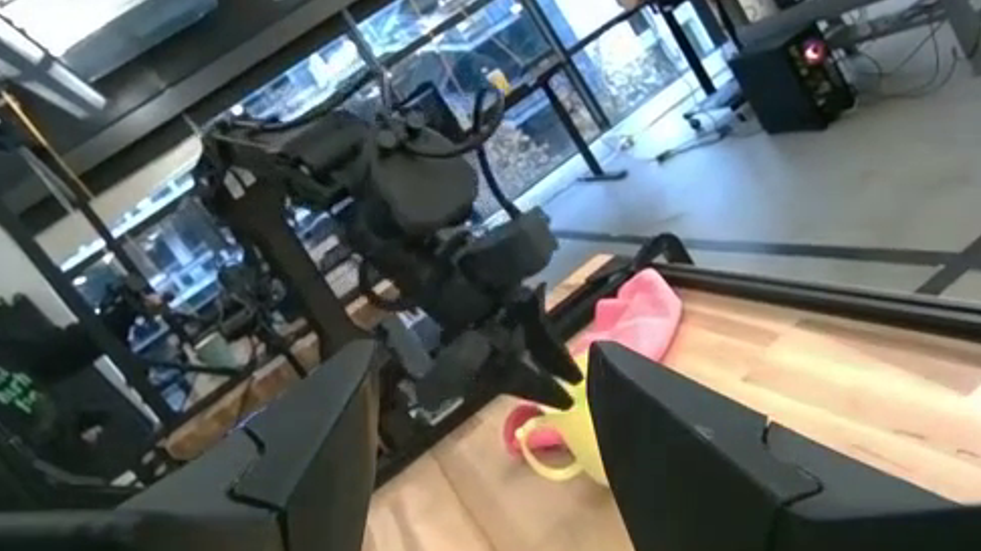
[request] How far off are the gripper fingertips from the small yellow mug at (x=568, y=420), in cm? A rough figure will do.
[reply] approx. 44 centimeters
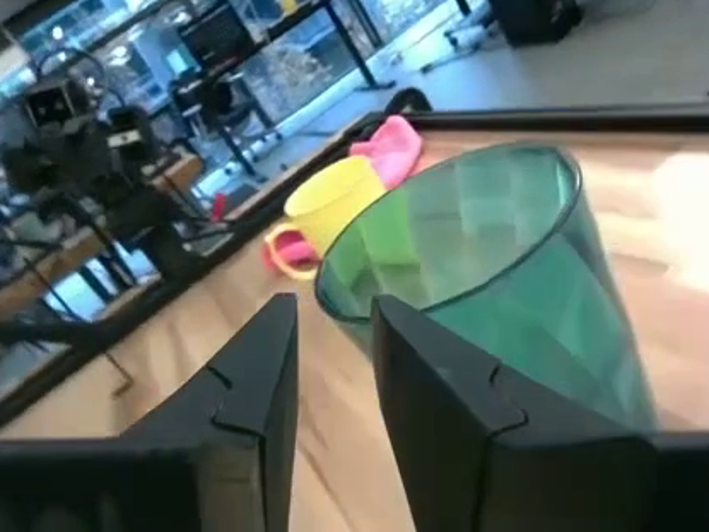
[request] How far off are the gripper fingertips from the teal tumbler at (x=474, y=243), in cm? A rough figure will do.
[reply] approx. 11 centimeters
